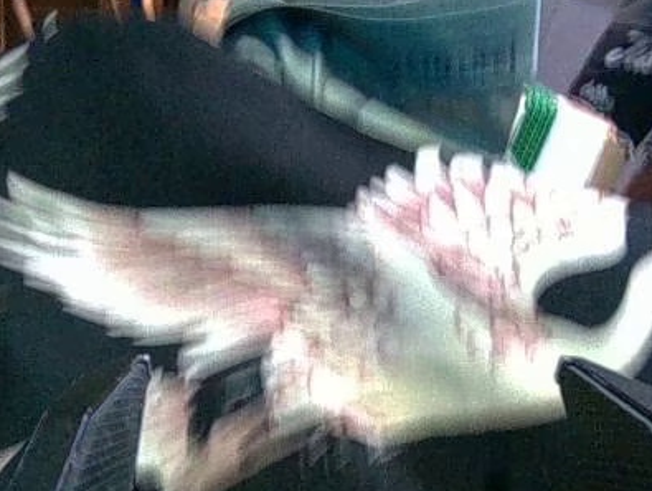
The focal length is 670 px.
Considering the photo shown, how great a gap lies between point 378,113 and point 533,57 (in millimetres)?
47

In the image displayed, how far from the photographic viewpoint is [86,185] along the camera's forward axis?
18.8 cm

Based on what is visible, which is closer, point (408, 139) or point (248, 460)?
point (248, 460)

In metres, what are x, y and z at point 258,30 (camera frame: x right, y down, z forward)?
(-0.024, -0.074, 0.235)

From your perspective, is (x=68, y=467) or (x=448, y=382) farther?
(x=448, y=382)

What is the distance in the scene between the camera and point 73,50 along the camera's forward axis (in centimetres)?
20.7

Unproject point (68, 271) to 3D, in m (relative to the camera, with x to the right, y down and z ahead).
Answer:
(-0.067, 0.007, 0.169)

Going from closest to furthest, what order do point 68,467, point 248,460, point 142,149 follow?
point 68,467, point 248,460, point 142,149

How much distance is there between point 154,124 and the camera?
0.193m

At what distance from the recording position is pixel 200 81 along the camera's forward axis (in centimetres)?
19.9

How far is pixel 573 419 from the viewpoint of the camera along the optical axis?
10.6 centimetres

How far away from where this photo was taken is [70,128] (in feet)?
0.652

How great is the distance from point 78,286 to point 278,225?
53 millimetres

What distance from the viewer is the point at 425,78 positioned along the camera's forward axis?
20.8 centimetres

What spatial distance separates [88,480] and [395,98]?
164 mm

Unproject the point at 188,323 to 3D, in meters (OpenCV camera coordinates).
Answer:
(-0.032, 0.018, 0.153)

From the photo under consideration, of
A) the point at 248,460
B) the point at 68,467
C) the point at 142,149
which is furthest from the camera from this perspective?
the point at 142,149

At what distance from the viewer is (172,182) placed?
0.182 metres

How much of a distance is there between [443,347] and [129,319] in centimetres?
7.3

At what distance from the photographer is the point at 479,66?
0.662ft

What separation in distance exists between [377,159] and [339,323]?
0.169 feet
